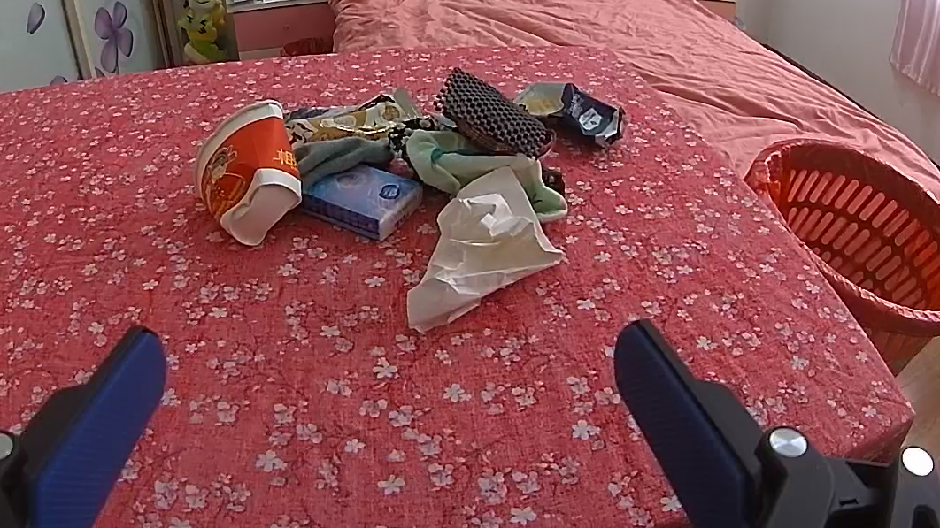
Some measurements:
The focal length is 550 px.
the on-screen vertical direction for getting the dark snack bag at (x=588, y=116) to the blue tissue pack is down
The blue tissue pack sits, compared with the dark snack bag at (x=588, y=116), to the left in the photo.
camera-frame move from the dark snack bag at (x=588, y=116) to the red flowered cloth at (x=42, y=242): 0.438 meters to the left, 0.104 meters down and 0.091 meters back
